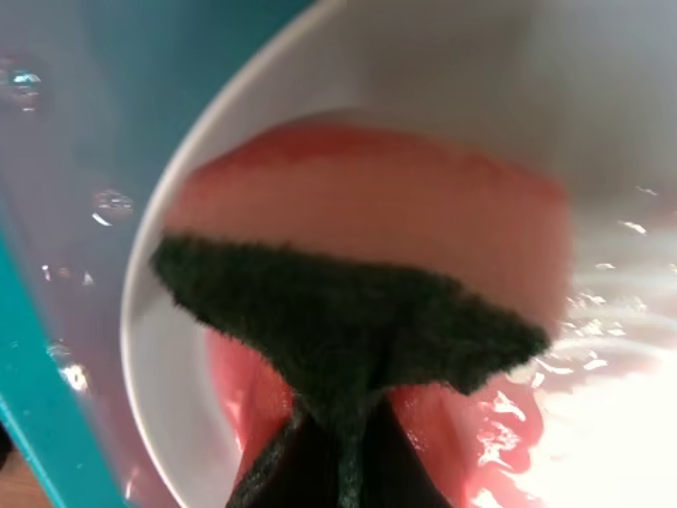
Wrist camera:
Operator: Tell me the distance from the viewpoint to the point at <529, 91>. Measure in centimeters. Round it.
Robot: The camera is 7 centimeters from the point at <529, 91>.
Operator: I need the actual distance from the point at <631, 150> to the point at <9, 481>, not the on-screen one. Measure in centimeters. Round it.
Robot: Around 22 centimeters, point to point.
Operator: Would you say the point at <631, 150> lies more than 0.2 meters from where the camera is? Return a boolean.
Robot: False
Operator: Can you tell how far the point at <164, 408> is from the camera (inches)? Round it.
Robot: I'd say 5 inches.
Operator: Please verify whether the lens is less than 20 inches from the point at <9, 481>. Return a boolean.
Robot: True
